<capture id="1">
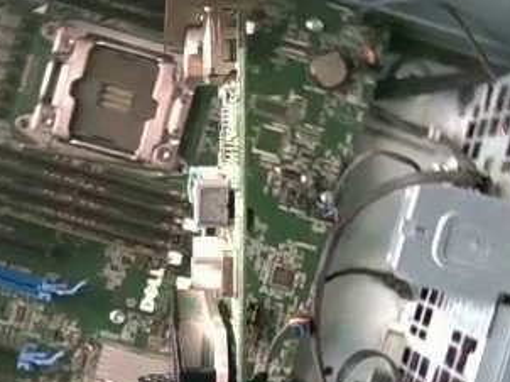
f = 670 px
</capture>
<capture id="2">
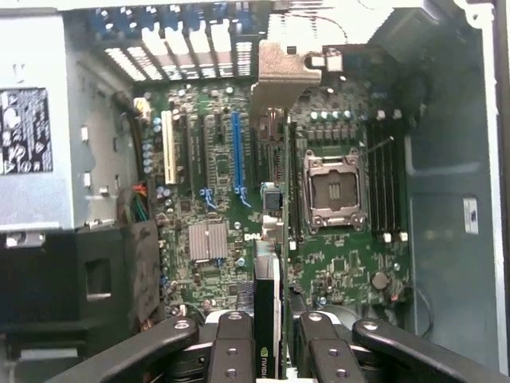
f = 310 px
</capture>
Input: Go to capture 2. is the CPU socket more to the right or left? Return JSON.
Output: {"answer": "right"}
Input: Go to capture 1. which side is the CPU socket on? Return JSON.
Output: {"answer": "left"}
